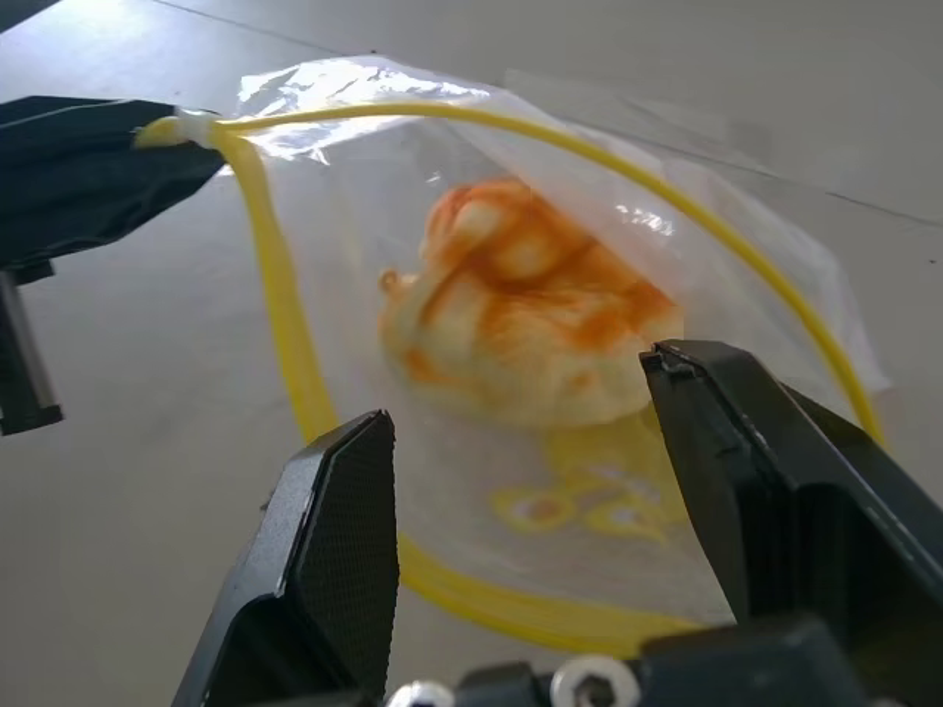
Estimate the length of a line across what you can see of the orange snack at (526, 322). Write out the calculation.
Real span ≈ 6.9 cm
Opposite edges: (460, 410), (591, 236)
Span in pixels = √((591 - 460)² + (410 - 236)²) = 218 px
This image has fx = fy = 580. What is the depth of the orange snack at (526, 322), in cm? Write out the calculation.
Distance from the camera = focal length × real span / span in pixels = 580 × 6.9 / 218 = 18.4 cm
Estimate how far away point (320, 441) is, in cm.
8.6
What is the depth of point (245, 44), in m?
0.429
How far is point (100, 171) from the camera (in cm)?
14.5
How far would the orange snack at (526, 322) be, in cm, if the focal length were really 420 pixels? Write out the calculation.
Distance from the camera = focal length × real span / span in pixels = 420 × 6.9 / 218 = 13.3 cm
